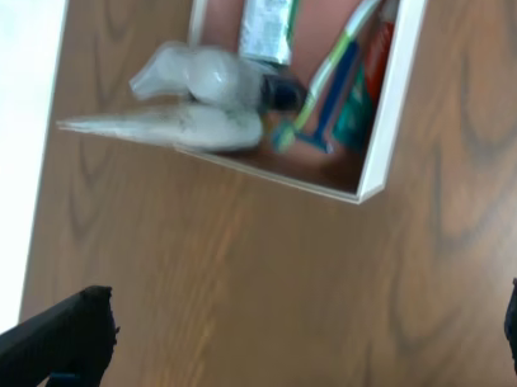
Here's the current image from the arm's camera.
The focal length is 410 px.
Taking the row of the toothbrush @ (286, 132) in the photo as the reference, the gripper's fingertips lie below it.
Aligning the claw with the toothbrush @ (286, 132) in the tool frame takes 0.6 in left and 3.9 in down.
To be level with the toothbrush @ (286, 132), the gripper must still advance 13.5 in.
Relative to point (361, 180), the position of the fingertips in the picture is lower.
